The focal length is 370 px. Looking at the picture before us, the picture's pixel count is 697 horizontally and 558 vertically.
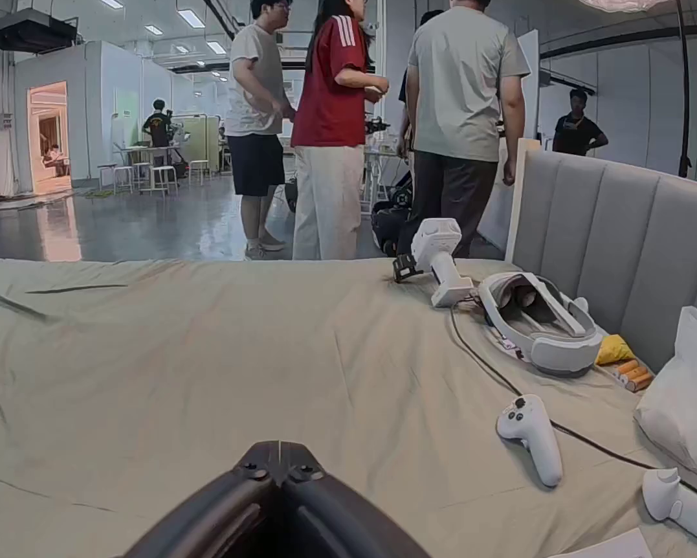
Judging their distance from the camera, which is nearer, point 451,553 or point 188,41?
point 451,553

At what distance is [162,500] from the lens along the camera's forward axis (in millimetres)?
279

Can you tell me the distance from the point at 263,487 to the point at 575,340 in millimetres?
594

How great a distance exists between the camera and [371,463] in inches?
14.43

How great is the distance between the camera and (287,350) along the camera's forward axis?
0.561 metres

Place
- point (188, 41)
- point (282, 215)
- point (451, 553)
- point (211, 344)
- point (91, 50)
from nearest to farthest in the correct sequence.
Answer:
point (451, 553) → point (211, 344) → point (282, 215) → point (91, 50) → point (188, 41)

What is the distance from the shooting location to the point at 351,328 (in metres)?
0.648

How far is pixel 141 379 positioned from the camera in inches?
17.38

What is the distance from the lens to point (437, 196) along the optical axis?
1569mm

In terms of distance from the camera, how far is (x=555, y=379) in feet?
1.748

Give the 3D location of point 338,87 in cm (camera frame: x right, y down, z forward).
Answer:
(-1.6, -75.9, 133.7)

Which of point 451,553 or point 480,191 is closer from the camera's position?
point 451,553

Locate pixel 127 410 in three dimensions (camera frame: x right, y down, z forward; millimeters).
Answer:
(-269, 166, 380)

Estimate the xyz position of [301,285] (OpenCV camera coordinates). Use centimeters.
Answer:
(-10.4, 1.4, 81.7)

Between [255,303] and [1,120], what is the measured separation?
760.8 cm

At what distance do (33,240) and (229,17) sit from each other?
230.22 inches

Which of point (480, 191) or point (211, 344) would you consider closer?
point (211, 344)

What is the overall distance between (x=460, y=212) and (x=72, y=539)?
1534mm

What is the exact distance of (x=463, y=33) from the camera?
1206 millimetres

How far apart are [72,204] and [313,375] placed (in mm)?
5402

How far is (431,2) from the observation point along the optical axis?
4753mm

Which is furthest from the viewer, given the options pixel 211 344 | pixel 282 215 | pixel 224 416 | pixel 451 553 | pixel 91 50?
pixel 91 50

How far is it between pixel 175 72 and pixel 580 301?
7.305m
